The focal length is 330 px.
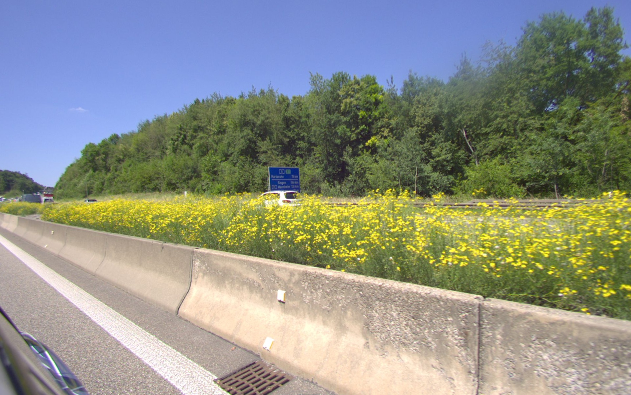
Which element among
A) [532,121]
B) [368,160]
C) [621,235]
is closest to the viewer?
[621,235]

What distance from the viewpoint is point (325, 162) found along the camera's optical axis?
48.1m

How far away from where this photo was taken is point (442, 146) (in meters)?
36.1

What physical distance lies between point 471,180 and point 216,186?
38786mm

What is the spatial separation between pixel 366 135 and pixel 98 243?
39.3 metres

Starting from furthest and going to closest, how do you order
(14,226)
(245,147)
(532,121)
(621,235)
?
(245,147) → (532,121) → (14,226) → (621,235)

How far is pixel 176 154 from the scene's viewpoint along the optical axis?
68.0 m

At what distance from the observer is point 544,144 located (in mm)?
24232

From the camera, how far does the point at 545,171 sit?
72.7ft

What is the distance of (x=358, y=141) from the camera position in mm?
44084

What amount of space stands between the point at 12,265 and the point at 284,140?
45.7 m

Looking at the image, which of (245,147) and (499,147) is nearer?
(499,147)

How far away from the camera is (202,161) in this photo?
207 feet

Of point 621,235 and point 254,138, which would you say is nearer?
point 621,235

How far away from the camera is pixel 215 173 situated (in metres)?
59.5

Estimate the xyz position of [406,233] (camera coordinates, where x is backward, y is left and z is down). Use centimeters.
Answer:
(-291, -85, 32)

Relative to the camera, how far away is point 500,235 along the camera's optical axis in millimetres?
2563

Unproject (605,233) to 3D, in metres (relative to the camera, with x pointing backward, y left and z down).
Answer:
(-2.12, -1.90, 0.23)

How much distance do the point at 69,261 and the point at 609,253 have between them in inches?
382

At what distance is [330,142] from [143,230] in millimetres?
44407

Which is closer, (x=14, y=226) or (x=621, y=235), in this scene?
(x=621, y=235)

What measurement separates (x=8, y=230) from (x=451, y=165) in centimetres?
3581

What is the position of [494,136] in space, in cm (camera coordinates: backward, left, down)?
(-2986, -1675, -530)
